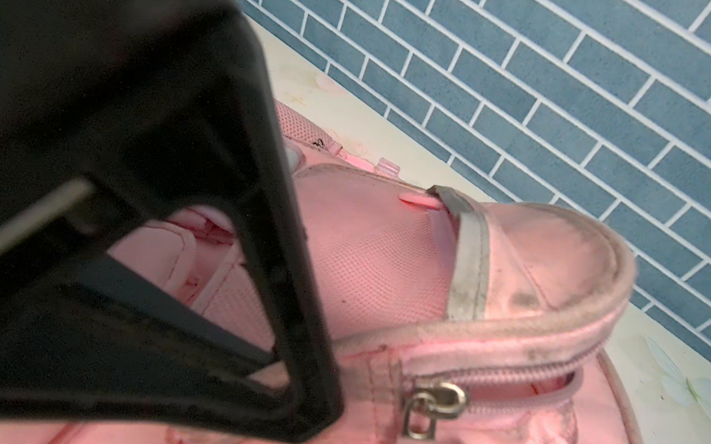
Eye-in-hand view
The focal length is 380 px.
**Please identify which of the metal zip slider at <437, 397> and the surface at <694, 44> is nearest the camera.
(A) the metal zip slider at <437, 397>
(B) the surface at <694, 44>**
(A)

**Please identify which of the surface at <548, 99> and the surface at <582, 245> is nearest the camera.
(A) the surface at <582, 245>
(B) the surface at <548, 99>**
(A)

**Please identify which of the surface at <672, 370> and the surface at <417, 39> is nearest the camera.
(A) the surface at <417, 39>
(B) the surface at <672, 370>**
(B)

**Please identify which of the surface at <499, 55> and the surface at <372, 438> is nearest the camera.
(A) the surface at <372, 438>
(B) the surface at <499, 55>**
(A)

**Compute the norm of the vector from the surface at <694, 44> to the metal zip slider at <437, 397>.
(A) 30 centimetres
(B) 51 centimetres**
(B)

